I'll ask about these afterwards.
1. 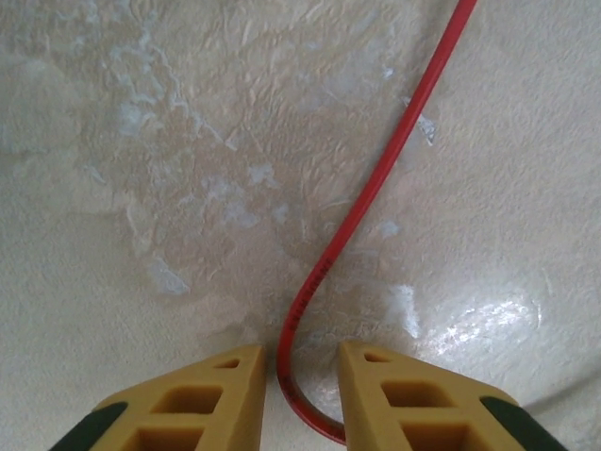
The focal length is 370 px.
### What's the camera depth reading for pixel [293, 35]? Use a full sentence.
The z-distance from the camera to pixel [293, 35] is 0.079 m.

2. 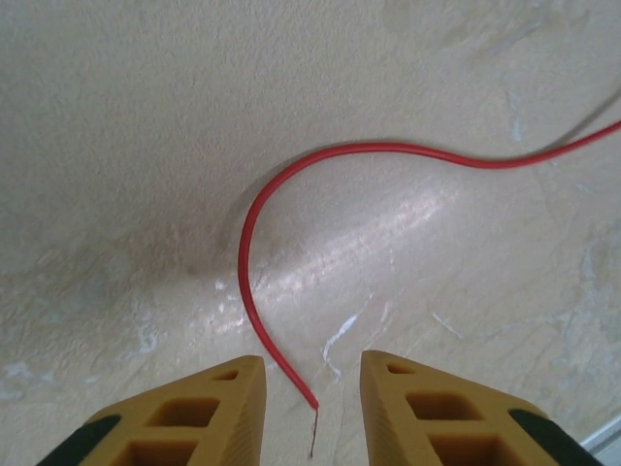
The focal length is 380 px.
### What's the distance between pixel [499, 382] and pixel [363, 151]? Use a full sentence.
The real-world distance between pixel [499, 382] and pixel [363, 151] is approximately 0.130 m.

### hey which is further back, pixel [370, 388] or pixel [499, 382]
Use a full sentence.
Of pixel [370, 388] and pixel [499, 382], the more remote from the camera is pixel [499, 382].

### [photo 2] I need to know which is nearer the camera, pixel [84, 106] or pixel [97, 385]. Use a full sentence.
Of pixel [84, 106] and pixel [97, 385], the one in front from the camera's view is pixel [84, 106].

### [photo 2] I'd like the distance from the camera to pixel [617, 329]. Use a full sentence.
From where the picture was taken, pixel [617, 329] is about 0.187 m away.

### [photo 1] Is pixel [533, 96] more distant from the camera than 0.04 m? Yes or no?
Yes.

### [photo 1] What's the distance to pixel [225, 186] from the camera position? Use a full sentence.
Looking through the camera, pixel [225, 186] is about 0.086 m away.

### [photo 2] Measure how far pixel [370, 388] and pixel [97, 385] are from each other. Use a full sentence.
From pixel [370, 388] to pixel [97, 385] it is 0.097 m.

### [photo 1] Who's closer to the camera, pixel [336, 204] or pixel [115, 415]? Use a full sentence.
For pixel [336, 204] versus pixel [115, 415], closer to the camera is pixel [115, 415].

